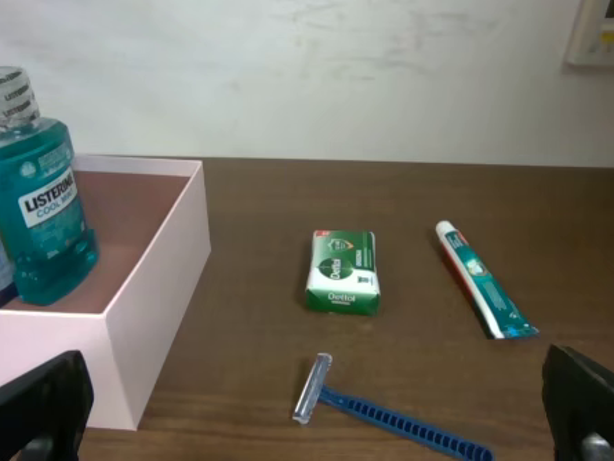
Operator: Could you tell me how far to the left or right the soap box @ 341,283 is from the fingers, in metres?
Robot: 0.03 metres right
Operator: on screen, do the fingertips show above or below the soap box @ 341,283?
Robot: Below
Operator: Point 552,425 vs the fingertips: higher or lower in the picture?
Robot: Lower
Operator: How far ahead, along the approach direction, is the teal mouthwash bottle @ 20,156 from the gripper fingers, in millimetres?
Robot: About 216 millimetres
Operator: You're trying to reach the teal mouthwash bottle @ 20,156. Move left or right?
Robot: Left
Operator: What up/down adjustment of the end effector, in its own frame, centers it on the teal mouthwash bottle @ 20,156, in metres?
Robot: 0.02 metres down
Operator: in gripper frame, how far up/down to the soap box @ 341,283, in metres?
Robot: 0.12 metres down
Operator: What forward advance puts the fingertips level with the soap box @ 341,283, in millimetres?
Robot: About 220 millimetres
